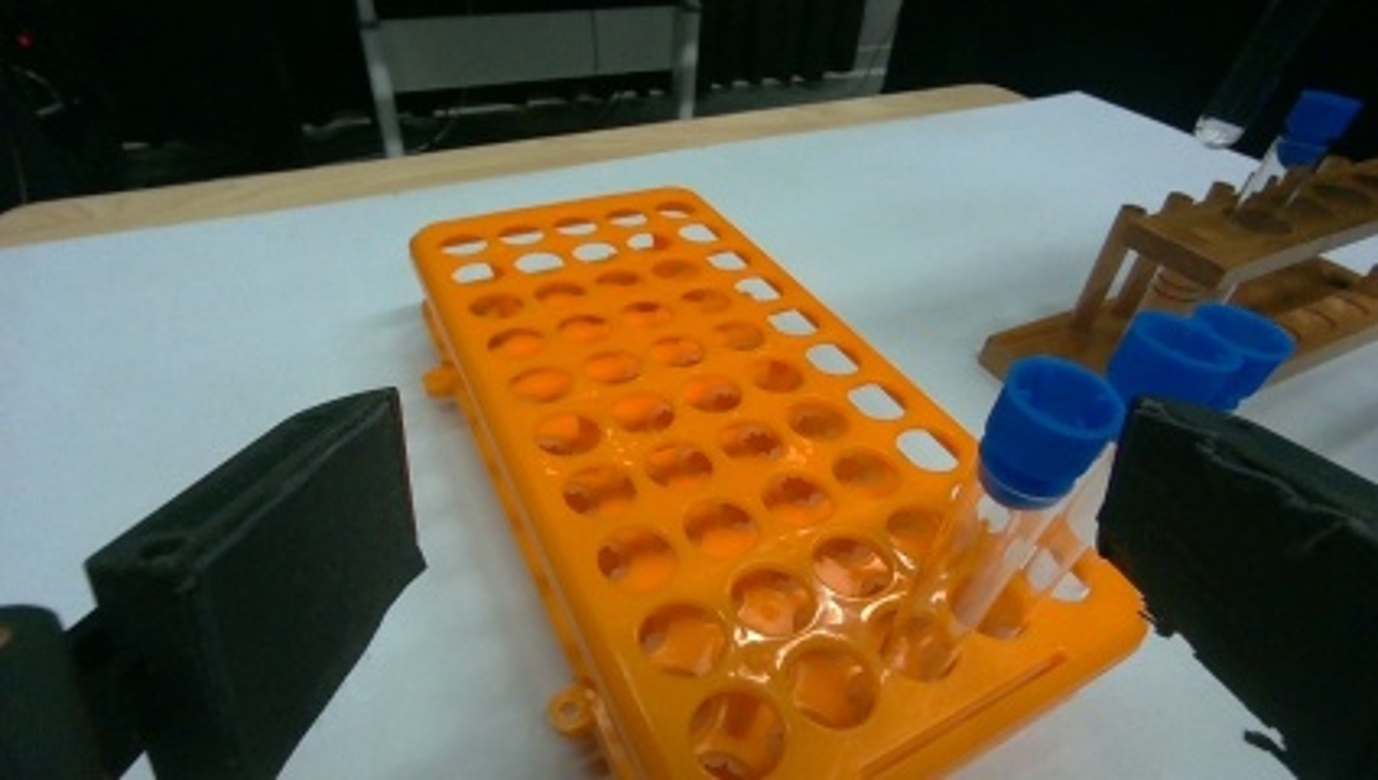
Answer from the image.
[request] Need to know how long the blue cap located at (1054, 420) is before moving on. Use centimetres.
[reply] 2.2 centimetres
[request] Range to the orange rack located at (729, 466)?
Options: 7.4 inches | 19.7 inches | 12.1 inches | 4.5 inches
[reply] 7.4 inches
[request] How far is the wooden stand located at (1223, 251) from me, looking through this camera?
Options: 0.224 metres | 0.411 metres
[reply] 0.224 metres
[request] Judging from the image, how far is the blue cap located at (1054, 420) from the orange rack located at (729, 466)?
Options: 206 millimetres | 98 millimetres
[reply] 98 millimetres
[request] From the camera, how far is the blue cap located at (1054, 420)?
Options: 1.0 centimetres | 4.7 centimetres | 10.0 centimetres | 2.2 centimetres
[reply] 10.0 centimetres
